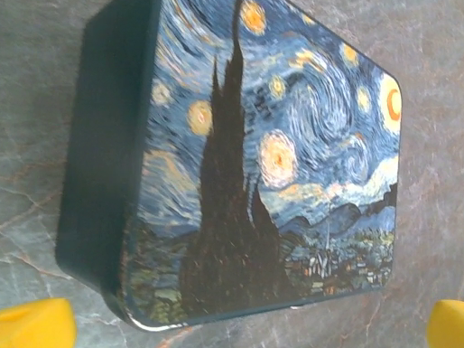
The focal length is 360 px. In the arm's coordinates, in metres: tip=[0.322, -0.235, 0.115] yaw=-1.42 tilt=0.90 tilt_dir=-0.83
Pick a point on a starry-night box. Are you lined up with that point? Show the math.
Starry-night box: at (233, 167)
Spot straight below the gripper: (186, 293)
Error right in the picture ≈ 0.020 m
Error up in the picture ≈ 0.040 m
Picture right, in the arm's axes = (cos(yaw), sin(yaw)) = (cos(-1.42), sin(-1.42)) = (0.150, -0.989)
Picture up, in the arm's axes = (-sin(yaw), cos(yaw)) = (0.989, 0.150)
Move = error right · picture right + error up · picture up = 0.020 · (0.150, -0.989) + 0.040 · (0.989, 0.150) = (0.043, -0.014) m
Goal = tip + move = (0.322, -0.235) + (0.043, -0.014) = (0.365, -0.249) m
Length of the move = √(0.043² + (-0.014)²) = 0.045 m
Lined up (within 0.02 m)? 0.045 ≥ 0.02, so no
